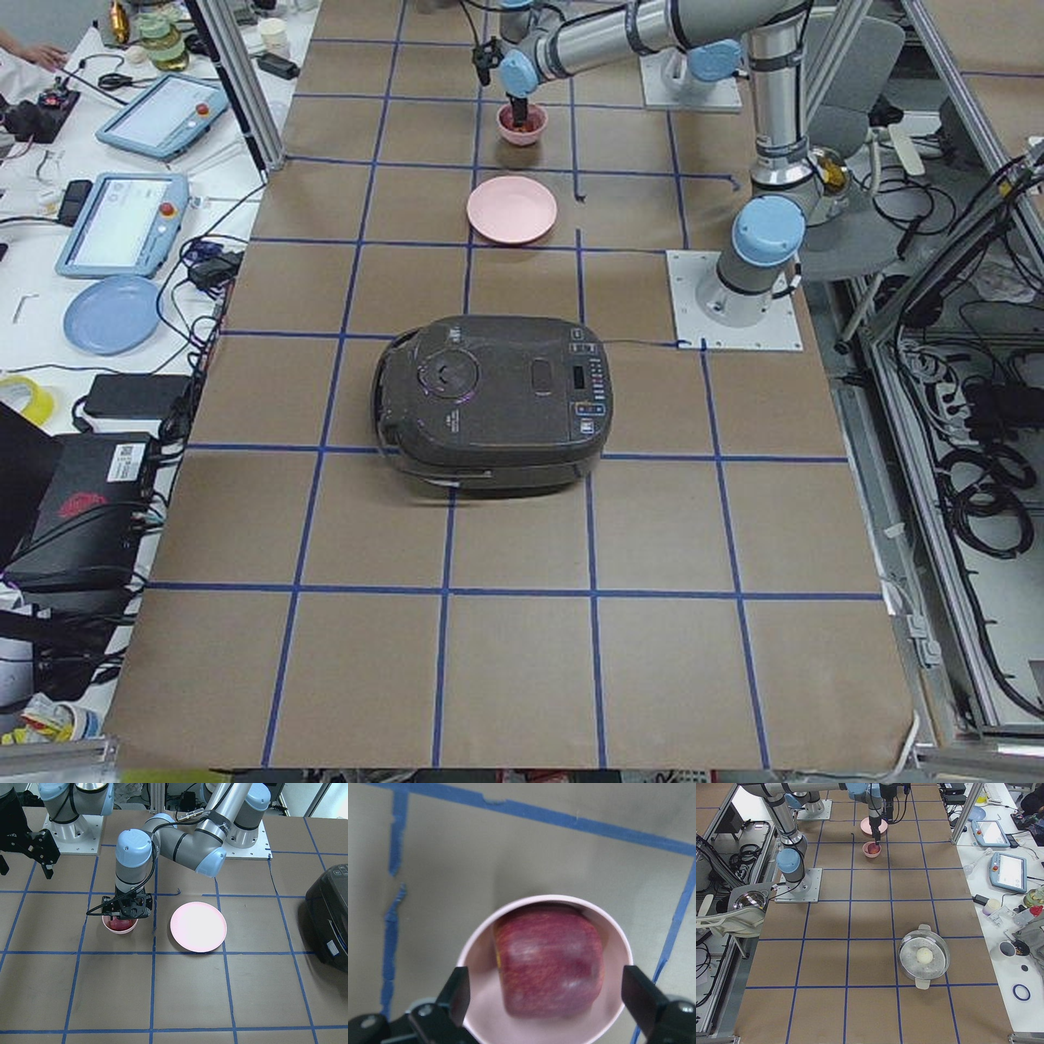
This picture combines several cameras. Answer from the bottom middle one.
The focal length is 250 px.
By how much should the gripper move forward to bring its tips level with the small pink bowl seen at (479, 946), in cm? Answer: 1.6 centimetres in the pointing direction.
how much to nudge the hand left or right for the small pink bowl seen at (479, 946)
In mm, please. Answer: Probably 44 millimetres left.
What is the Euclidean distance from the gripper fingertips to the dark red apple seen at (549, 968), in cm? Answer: About 0.7 centimetres straight-line.
